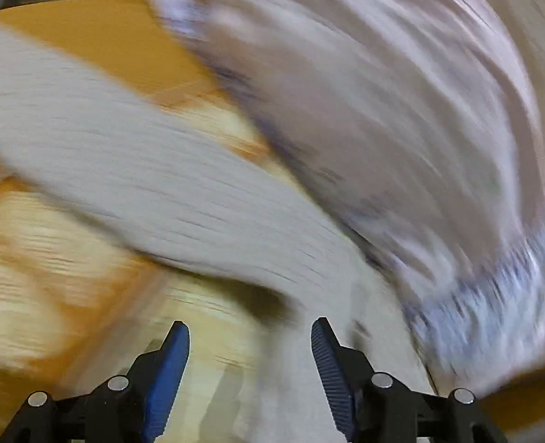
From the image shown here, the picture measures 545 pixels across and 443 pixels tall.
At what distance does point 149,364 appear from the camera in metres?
0.079

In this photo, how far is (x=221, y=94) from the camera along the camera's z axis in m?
0.295

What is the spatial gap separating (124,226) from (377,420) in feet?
0.469

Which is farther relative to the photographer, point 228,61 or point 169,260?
point 228,61

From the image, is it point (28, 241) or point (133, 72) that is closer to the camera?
point (28, 241)

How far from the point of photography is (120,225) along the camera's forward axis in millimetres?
137

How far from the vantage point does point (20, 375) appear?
0.069 m

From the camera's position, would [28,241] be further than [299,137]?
No

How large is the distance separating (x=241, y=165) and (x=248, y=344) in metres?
0.144

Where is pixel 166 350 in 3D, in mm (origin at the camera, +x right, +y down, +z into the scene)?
(-37, 45, 89)

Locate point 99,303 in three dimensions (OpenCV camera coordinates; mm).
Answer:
(-81, 37, 113)

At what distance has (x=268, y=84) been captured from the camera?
0.273 m

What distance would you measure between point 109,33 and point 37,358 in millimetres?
267

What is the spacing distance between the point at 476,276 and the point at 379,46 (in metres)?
0.388

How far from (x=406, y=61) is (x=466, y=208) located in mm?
184

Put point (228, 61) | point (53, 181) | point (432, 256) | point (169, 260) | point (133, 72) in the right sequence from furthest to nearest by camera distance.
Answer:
point (432, 256) > point (228, 61) > point (133, 72) > point (169, 260) > point (53, 181)

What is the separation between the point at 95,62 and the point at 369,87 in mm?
240

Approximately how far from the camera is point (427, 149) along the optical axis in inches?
10.28

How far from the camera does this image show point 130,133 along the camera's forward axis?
16.6 cm

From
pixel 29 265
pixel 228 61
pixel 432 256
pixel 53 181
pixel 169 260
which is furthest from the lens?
pixel 432 256

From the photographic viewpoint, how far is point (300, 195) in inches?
12.75

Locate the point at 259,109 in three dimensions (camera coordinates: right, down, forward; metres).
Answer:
(-0.013, -0.125, 0.305)

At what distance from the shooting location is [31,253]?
9.6 centimetres
